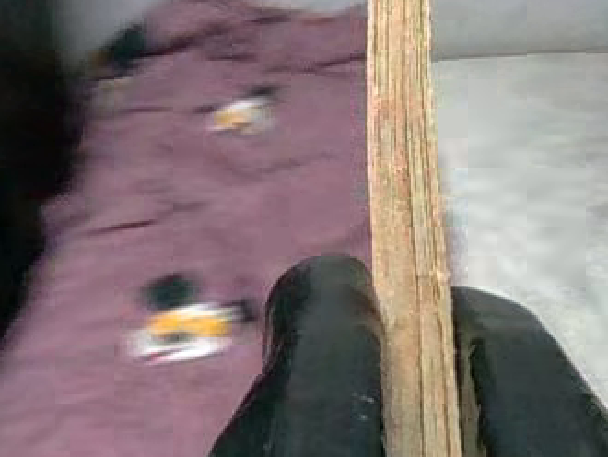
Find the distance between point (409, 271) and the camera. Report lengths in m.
0.090 metres
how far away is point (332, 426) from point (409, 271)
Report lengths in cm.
3.2 centimetres
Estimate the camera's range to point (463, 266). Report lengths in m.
0.764 metres
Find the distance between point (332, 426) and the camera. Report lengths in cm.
6.1 centimetres
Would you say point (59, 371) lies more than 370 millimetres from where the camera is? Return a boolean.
true
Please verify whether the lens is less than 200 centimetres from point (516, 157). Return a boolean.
true
